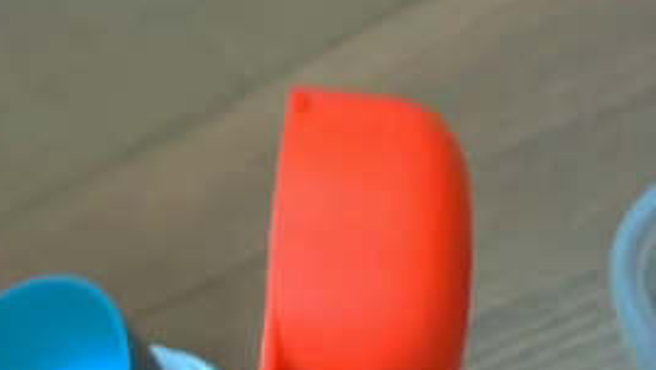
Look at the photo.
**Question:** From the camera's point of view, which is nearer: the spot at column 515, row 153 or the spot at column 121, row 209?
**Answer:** The spot at column 515, row 153 is closer.

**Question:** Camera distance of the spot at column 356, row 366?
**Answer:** Roughly 9.0 cm from the viewpoint.

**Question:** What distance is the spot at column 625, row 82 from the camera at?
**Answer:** The spot at column 625, row 82 sits about 42.1 cm away.

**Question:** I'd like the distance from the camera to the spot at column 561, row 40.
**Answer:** I'd say 46.1 cm.

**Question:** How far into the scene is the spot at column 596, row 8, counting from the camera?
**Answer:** That's 46.3 cm.

